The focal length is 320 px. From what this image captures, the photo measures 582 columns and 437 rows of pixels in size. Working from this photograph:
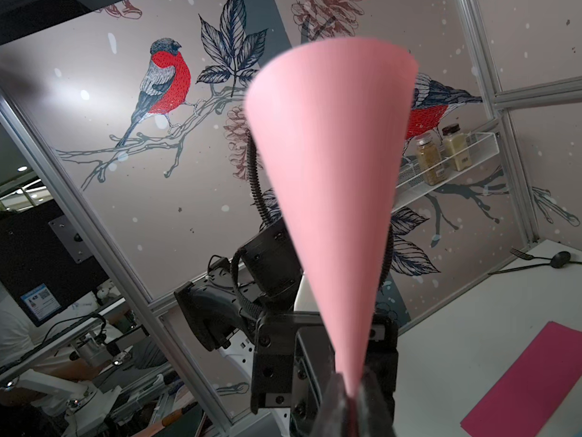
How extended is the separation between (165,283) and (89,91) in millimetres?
420

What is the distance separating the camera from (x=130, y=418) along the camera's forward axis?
1.299 meters

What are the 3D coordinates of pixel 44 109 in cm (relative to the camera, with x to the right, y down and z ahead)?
(-48.5, -20.8, 73.5)

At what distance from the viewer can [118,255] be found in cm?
80.9

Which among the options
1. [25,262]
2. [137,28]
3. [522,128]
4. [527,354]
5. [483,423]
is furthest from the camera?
[25,262]

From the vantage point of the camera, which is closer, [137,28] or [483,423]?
[483,423]

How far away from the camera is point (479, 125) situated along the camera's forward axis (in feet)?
2.717

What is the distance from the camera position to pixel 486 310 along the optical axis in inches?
29.17

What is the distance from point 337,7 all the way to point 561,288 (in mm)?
829

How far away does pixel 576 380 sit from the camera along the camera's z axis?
501mm

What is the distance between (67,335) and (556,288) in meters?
1.202

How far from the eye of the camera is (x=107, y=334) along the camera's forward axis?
98.2 cm

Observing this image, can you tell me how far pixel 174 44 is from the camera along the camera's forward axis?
0.735 m

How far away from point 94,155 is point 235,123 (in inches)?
11.71

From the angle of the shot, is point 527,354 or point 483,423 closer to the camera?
point 483,423

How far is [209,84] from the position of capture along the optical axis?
2.492 feet

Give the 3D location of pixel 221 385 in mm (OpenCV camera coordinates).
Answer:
(-169, 402, 896)

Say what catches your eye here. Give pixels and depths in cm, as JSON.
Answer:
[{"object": "magenta sheet", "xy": [536, 386], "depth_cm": 53.3}]
